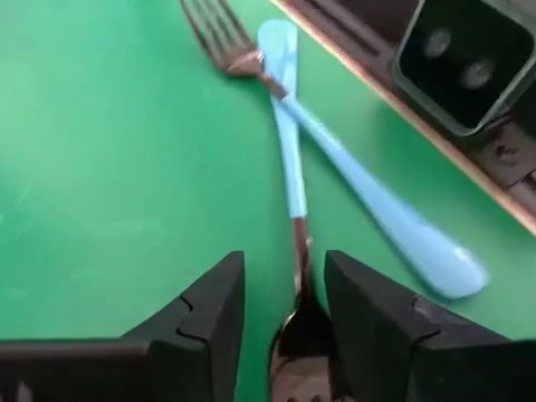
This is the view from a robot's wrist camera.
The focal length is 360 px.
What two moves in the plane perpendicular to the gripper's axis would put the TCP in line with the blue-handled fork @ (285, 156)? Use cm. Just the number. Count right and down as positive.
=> [0.1, -2.8]
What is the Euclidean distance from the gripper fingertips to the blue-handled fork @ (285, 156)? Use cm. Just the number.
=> 3.8
